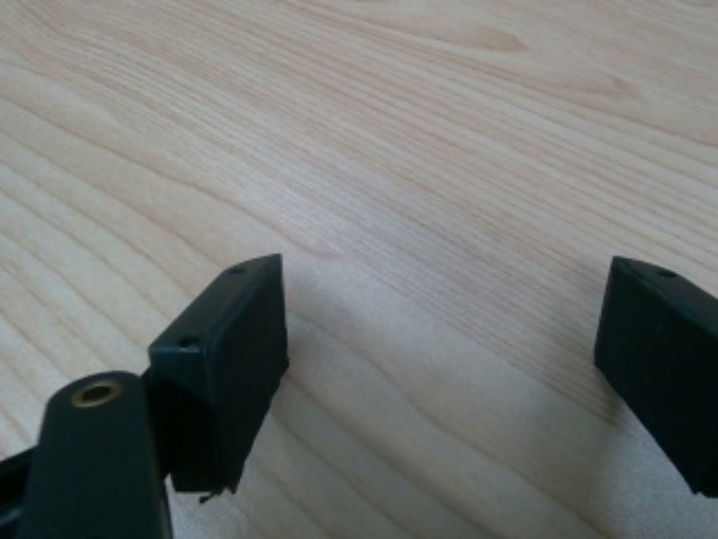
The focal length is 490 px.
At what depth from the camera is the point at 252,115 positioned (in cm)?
14.2

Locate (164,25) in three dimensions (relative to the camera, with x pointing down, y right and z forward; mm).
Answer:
(-80, -64, 165)

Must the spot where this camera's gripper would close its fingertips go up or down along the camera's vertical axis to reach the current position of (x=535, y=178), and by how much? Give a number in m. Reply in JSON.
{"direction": "up", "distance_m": 0.030}

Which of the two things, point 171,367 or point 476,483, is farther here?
point 476,483

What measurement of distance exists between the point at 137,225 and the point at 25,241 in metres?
0.03

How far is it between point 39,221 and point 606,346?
5.41 inches

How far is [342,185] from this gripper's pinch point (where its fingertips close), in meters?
0.04

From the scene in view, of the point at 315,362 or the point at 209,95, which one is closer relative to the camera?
the point at 315,362

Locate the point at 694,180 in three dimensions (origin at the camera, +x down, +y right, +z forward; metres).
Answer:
(-0.023, 0.088, 0.121)

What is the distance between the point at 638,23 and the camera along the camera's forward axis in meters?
0.15

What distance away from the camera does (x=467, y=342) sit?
0.344 feet

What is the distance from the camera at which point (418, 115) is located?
0.14 m

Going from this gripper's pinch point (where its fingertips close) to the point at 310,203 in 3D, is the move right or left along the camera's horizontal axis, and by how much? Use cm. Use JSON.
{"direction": "left", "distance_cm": 2.9}

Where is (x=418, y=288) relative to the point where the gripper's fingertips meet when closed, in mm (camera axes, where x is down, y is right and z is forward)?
(-2, -3, 1)

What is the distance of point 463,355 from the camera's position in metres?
0.10

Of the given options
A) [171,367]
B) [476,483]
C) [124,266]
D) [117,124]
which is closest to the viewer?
[171,367]

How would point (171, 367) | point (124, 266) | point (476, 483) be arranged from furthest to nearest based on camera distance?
point (124, 266) > point (476, 483) > point (171, 367)

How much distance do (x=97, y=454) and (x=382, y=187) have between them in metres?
0.09

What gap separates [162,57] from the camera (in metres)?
0.16

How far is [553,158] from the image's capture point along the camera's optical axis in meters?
0.13

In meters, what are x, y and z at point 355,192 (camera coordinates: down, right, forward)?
(-0.020, -0.001, 0.126)

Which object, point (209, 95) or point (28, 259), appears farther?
point (209, 95)

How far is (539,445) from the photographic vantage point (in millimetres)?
94

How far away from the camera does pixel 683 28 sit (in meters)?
0.15

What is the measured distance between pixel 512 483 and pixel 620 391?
2.7cm

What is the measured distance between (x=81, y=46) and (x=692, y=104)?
189 millimetres

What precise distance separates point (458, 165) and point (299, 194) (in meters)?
0.04
